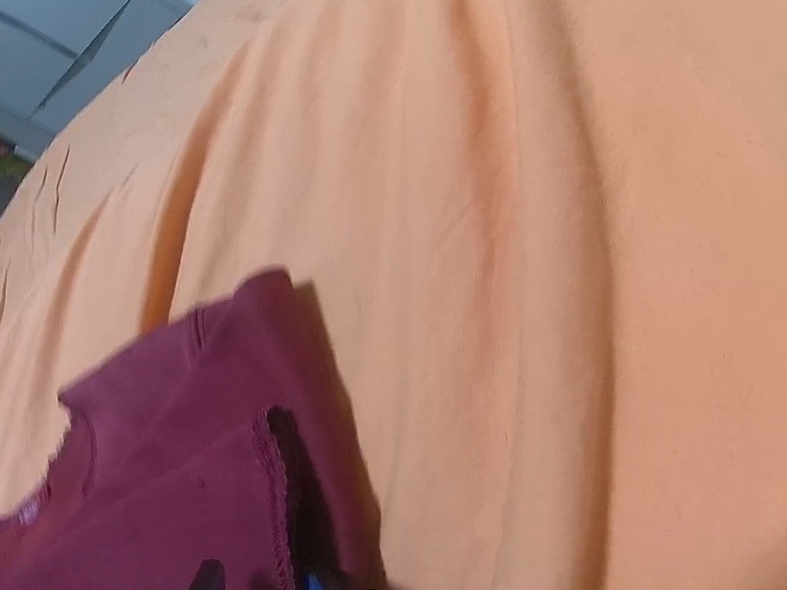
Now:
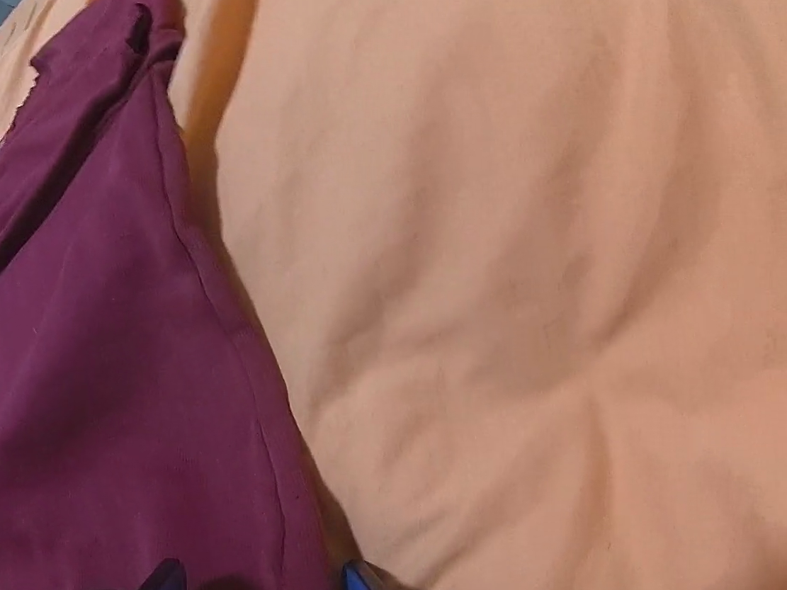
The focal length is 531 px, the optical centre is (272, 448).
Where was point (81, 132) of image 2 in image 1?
out of view
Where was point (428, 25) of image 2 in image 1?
out of view
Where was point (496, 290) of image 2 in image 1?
out of view
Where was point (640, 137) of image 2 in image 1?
out of view
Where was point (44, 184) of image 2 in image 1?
out of view
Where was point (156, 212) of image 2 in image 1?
out of view
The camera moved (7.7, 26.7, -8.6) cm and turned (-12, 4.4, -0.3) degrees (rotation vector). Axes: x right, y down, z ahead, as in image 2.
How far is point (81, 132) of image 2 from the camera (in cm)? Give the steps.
Same point in image 1: out of view, so can't triangulate
Estimated depth ~ 27.1 cm
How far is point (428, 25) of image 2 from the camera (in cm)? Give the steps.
Same point in image 1: out of view, so can't triangulate
Estimated depth ~ 13.7 cm
